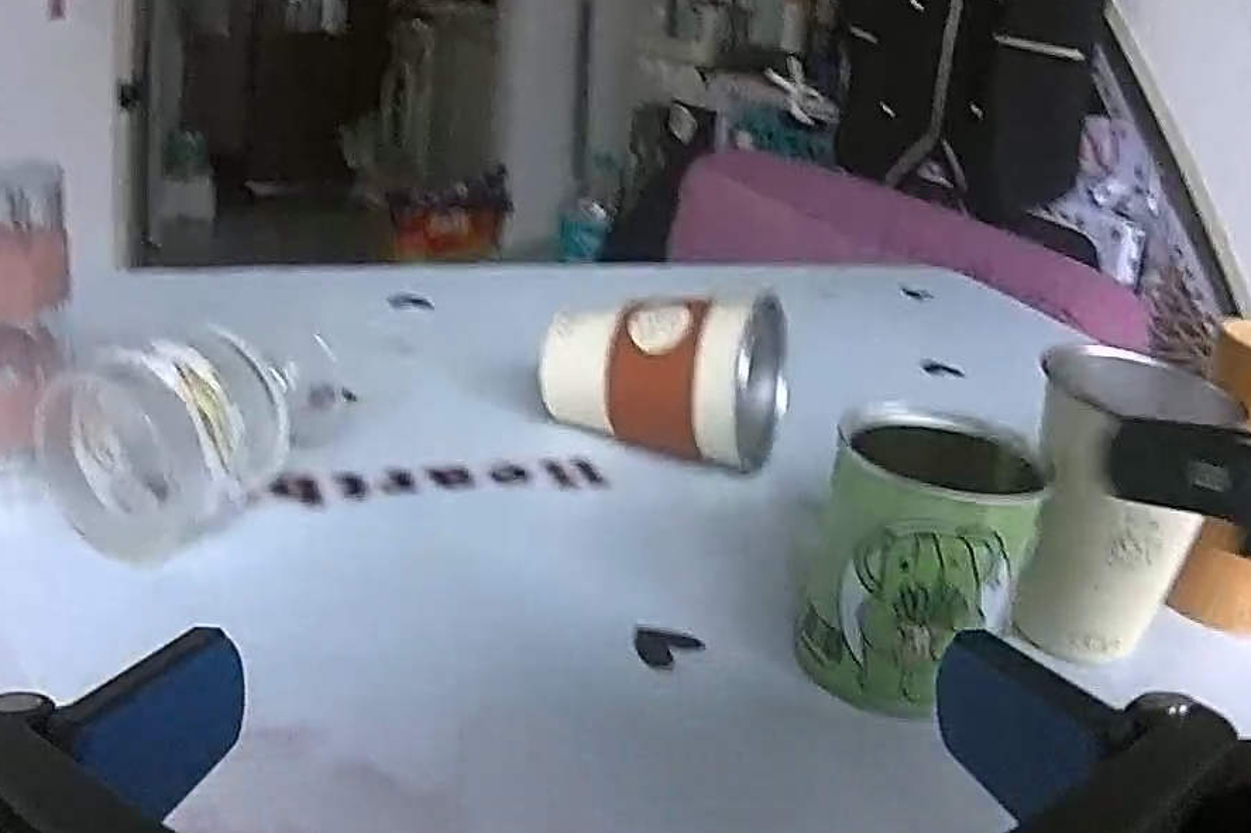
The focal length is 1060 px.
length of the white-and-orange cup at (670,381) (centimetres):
12
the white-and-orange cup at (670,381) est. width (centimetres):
7
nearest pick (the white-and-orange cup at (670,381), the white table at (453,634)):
white table
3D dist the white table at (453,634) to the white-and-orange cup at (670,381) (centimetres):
17
